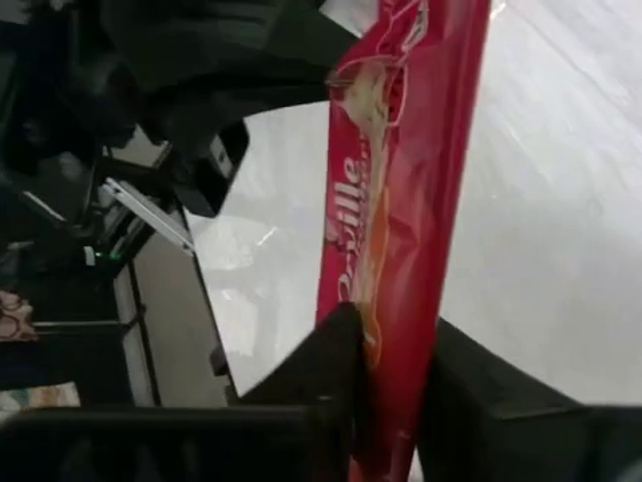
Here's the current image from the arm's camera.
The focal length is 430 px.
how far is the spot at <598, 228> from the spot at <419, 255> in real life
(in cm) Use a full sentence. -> The distance of the spot at <419, 255> from the spot at <598, 228> is about 27.9 centimetres.
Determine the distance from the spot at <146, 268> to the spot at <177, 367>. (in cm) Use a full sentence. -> A string stretched from the spot at <146, 268> to the spot at <177, 367> would measure 64.9 centimetres.
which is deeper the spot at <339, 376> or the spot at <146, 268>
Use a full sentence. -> From the camera's viewpoint, the farther of the spot at <339, 376> and the spot at <146, 268> is the spot at <146, 268>.
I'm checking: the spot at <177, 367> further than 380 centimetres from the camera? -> no
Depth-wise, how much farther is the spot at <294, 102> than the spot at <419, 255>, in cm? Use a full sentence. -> Depth-wise, the spot at <294, 102> exceeds the spot at <419, 255> by 8.6 centimetres.
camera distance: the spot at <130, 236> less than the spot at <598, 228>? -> no
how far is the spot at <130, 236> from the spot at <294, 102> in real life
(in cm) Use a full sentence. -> A string stretched from the spot at <294, 102> to the spot at <130, 236> would measure 66.6 centimetres.
